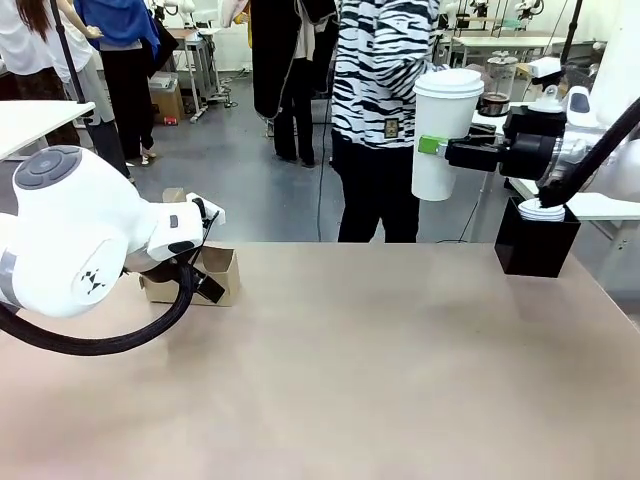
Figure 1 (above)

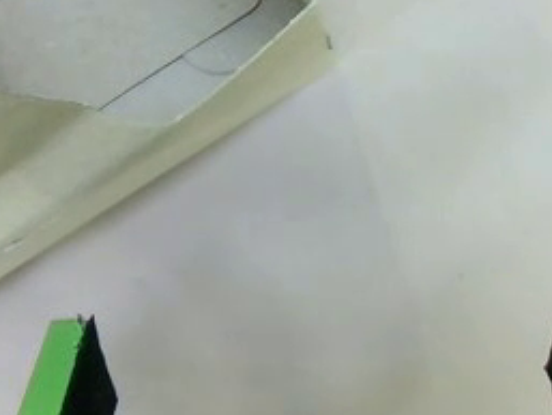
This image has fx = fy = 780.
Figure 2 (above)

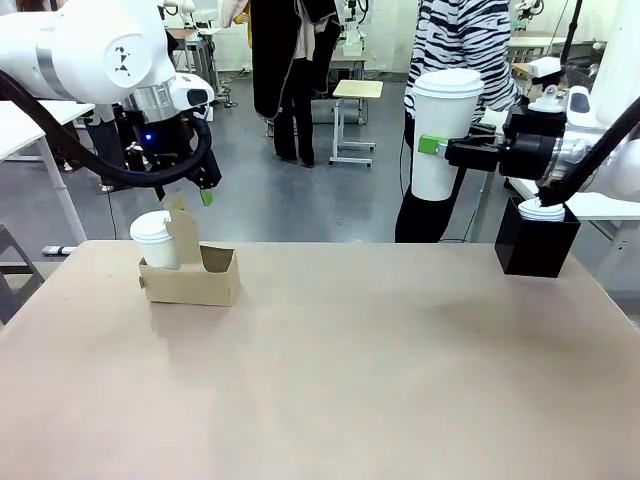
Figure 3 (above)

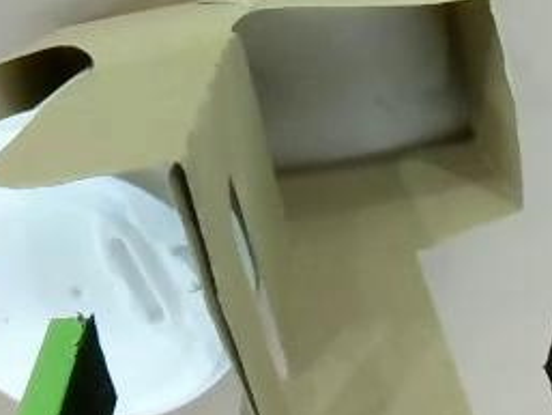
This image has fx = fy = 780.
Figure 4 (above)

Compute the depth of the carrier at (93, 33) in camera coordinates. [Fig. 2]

24.9cm

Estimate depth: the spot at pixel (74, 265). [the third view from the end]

25.3cm

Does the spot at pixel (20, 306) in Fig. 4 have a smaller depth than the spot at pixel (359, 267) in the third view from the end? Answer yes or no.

yes

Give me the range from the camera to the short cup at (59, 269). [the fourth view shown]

18.9cm

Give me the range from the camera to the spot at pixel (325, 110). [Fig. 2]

23.9cm

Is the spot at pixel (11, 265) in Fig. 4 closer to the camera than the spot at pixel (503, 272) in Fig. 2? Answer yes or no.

yes

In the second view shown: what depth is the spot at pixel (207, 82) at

24.4cm

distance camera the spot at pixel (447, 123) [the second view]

23.4cm

